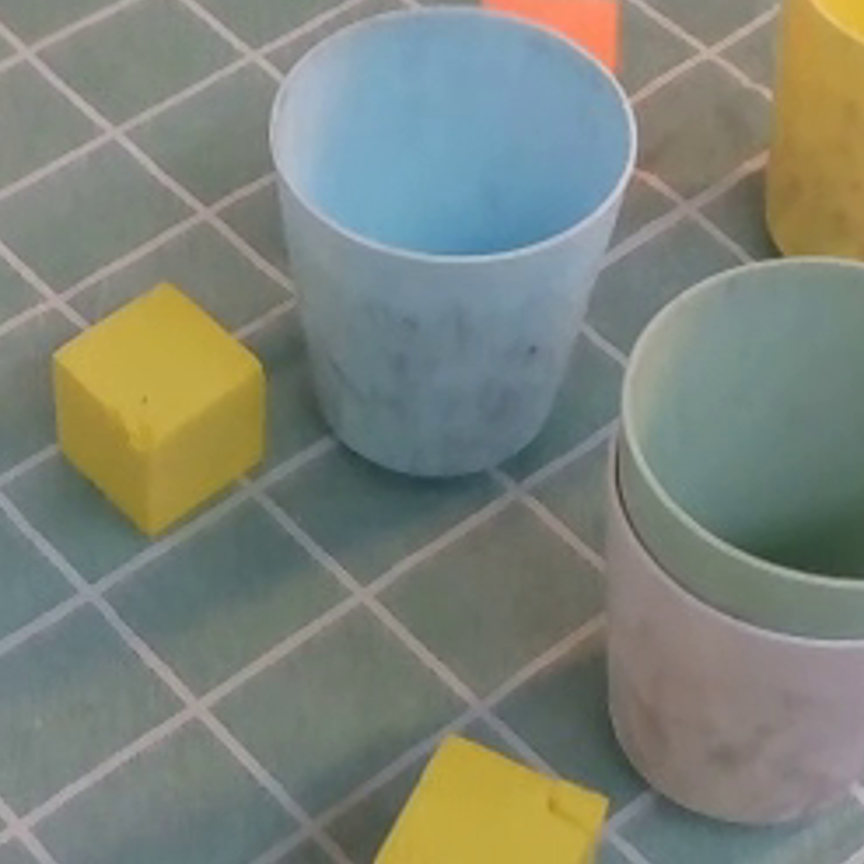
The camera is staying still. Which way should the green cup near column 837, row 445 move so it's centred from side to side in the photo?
Left

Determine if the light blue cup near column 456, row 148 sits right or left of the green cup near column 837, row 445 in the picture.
Left

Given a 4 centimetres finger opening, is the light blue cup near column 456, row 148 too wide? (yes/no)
Yes

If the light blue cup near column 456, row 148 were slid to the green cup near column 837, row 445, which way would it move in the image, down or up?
Down

